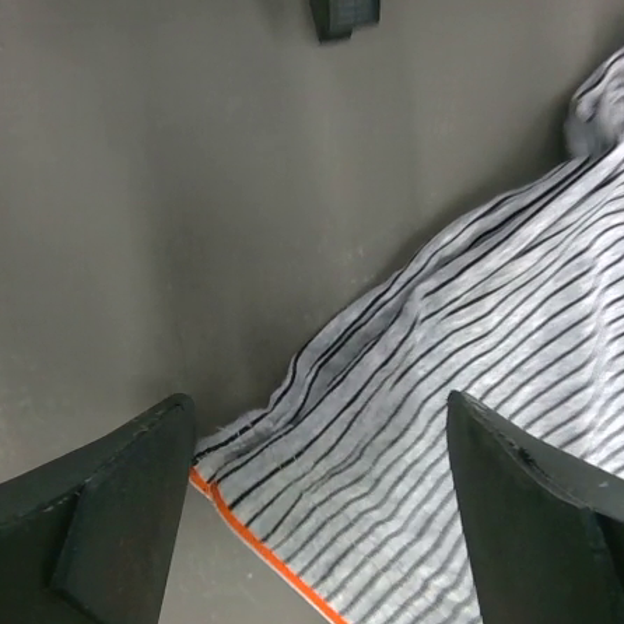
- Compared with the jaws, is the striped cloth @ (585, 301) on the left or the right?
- Right
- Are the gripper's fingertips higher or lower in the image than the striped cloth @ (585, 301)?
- Lower
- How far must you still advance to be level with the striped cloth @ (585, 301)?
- 4.5 cm
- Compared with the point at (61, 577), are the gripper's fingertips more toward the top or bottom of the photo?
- Top
